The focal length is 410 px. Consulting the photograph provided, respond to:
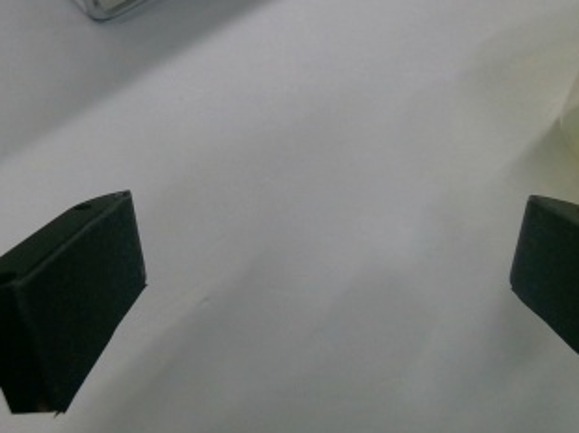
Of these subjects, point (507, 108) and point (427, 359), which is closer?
point (427, 359)

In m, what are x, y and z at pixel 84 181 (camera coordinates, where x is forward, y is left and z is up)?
(0.149, 0.075, 0.013)

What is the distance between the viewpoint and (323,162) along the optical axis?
144mm

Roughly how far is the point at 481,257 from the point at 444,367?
0.119ft

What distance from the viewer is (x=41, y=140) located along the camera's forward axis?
0.160 meters

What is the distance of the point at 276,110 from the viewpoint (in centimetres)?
15.7

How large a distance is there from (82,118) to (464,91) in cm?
15.1

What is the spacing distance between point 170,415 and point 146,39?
0.509ft

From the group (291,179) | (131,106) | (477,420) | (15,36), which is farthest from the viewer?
(15,36)

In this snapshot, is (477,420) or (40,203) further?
(40,203)

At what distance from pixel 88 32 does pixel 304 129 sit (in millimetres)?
117

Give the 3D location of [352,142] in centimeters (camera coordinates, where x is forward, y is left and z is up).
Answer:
(14.7, -2.3, 2.7)

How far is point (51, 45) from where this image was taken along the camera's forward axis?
0.611 ft

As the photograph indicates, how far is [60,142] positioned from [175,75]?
53mm

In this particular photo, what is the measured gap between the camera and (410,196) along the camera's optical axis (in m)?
0.135

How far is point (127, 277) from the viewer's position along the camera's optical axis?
0.288 ft

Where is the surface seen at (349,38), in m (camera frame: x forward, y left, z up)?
(0.173, -0.026, 0.077)

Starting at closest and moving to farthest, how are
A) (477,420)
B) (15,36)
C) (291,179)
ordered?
(477,420) → (291,179) → (15,36)

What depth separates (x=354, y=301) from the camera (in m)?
0.120

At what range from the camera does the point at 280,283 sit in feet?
0.410

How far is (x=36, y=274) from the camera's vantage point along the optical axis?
2.45 inches

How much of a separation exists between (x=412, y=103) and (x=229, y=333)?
10.7cm

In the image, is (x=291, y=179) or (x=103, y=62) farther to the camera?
(x=103, y=62)
